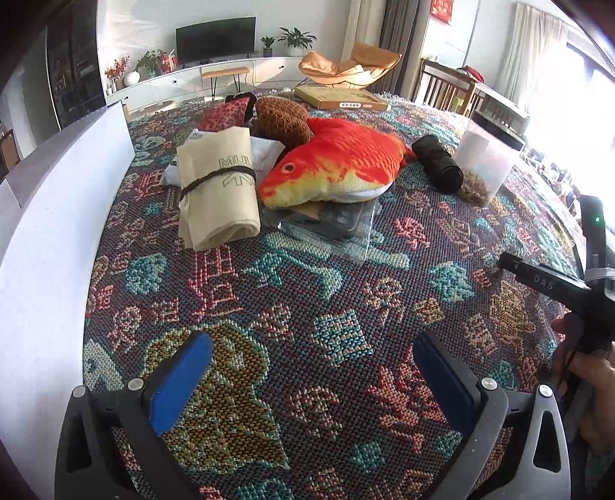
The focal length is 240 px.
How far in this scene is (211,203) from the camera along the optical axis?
0.172 m

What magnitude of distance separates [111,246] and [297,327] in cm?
20.5

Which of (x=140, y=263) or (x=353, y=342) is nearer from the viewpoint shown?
(x=353, y=342)

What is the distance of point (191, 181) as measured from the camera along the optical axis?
18.2 cm

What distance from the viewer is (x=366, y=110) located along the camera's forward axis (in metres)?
0.464

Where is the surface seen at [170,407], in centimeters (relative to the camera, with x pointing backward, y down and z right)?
(-6.1, 5.5, -5.0)

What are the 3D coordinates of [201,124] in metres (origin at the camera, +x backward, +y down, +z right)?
(-0.270, -0.172, -0.143)

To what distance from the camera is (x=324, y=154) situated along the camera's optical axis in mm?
199

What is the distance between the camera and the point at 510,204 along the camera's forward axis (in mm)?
306

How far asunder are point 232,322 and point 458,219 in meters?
0.272

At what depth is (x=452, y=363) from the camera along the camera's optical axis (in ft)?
0.239

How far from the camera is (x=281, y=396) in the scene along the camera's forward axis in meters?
0.126

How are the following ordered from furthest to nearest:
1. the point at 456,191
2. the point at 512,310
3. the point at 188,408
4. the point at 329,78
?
1. the point at 329,78
2. the point at 456,191
3. the point at 512,310
4. the point at 188,408

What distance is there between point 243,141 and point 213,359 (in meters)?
0.182

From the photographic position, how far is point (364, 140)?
0.710ft

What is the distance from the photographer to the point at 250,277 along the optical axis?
0.585 feet

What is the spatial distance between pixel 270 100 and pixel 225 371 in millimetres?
323

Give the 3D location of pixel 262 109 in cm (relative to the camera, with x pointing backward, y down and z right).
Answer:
(-23.5, -16.0, -5.1)

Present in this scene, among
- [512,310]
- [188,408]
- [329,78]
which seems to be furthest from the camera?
[329,78]

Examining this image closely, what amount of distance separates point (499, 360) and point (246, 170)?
0.276 meters

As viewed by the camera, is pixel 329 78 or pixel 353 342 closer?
pixel 353 342

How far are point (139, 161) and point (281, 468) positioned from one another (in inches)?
15.92

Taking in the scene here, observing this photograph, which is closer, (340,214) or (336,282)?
(336,282)
